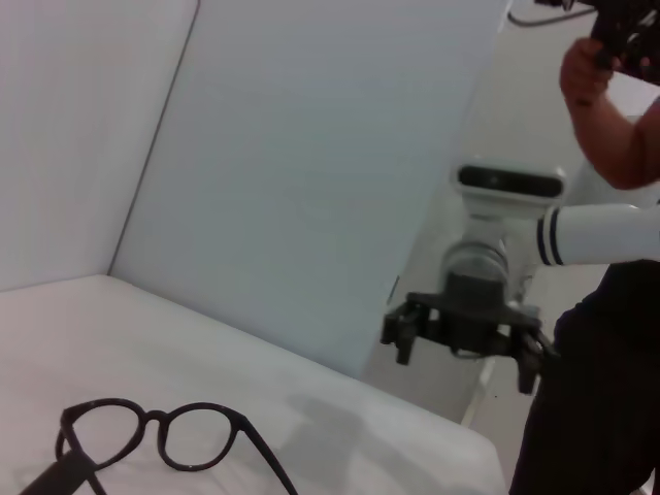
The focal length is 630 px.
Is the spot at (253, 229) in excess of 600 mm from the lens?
Yes

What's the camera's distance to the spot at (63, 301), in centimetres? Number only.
74.2

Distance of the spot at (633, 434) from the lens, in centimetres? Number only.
99.7

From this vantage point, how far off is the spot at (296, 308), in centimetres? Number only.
88.9

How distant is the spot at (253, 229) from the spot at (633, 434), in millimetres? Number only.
677

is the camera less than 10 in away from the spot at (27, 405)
No

